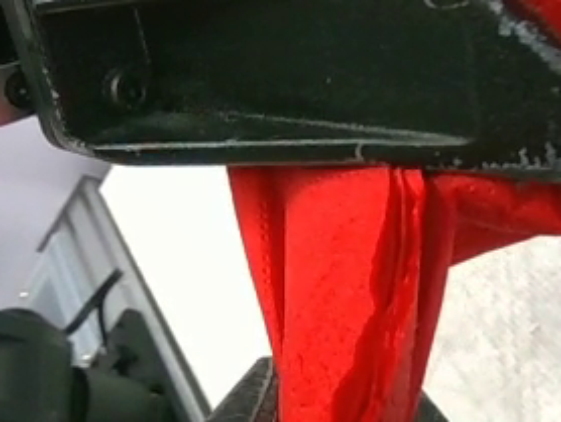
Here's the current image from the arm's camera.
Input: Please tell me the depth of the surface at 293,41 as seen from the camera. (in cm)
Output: 10.3cm
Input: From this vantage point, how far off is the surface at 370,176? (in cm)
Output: 10.1cm
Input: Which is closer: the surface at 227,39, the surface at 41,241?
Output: the surface at 227,39
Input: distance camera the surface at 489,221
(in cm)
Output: 9.3cm
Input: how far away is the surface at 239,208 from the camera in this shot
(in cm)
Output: 12.4cm
